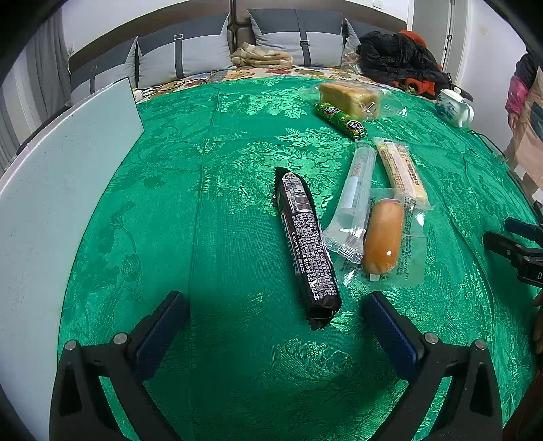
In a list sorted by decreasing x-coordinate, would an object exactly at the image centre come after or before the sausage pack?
after
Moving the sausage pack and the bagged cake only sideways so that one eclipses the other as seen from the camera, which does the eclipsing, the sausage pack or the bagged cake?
the sausage pack
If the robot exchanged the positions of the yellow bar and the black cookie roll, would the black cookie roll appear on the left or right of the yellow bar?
right
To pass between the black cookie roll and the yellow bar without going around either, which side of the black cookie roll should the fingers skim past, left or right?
right
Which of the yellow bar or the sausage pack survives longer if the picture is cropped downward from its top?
the sausage pack
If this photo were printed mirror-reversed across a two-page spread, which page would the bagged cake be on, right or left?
left
